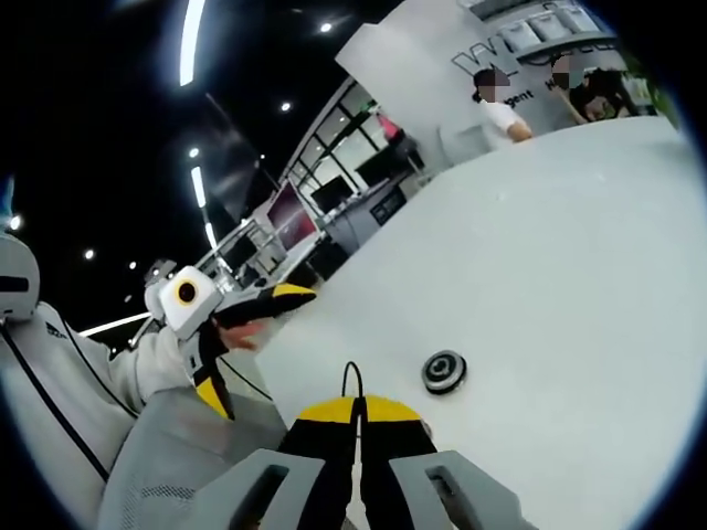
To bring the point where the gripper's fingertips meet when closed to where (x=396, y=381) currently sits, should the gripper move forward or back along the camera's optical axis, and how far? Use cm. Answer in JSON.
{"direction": "forward", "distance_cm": 11.5}

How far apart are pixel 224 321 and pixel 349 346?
19.3 centimetres

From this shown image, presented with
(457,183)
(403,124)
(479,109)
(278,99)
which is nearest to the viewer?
(457,183)

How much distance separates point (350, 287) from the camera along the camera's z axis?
557 millimetres

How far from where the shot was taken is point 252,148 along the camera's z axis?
52.9cm

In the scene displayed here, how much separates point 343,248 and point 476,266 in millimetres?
2267

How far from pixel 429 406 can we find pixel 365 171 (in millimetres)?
3332

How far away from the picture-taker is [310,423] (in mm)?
72

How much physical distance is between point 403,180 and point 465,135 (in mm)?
960

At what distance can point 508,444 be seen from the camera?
0.110 m

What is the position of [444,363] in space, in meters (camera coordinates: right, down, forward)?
(0.081, 0.077, 0.195)

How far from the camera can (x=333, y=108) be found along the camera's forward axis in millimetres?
2816

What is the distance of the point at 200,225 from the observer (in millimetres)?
3421

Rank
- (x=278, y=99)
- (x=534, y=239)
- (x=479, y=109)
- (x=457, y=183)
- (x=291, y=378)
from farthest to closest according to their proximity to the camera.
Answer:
(x=278, y=99)
(x=479, y=109)
(x=457, y=183)
(x=291, y=378)
(x=534, y=239)

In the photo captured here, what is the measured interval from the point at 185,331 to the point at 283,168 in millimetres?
4479

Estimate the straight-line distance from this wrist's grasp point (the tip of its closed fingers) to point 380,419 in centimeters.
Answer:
4.8

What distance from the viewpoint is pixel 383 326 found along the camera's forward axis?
34.4cm

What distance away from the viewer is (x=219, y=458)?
0.214 meters

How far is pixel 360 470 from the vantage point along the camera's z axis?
0.539 feet

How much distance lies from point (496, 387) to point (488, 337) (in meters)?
0.059

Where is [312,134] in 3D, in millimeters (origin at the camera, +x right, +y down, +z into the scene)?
(-728, -2402, 3230)

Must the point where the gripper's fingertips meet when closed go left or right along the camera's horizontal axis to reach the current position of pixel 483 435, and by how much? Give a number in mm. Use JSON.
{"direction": "right", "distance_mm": 93}

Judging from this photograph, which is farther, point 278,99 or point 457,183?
point 278,99

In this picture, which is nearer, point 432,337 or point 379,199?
point 432,337

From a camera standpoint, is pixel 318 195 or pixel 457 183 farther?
pixel 318 195

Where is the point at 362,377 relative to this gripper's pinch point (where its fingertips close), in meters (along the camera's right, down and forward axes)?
(0.004, 0.062, 0.155)

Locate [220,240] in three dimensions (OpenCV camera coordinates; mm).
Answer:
(-2864, -852, 4263)
